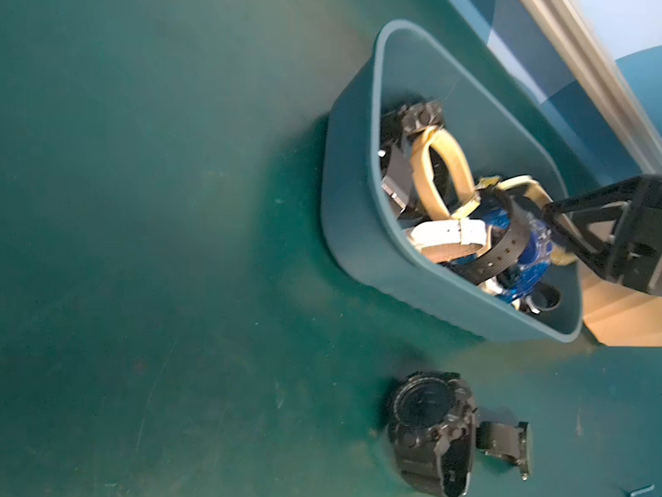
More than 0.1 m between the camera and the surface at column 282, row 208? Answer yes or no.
yes
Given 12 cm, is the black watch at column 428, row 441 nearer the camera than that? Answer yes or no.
no
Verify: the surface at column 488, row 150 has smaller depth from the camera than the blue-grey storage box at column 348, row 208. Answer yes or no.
no
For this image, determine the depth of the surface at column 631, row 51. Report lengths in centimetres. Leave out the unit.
50.7
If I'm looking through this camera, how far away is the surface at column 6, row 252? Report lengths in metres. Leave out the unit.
0.163
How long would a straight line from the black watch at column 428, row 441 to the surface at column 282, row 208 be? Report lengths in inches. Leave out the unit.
6.0
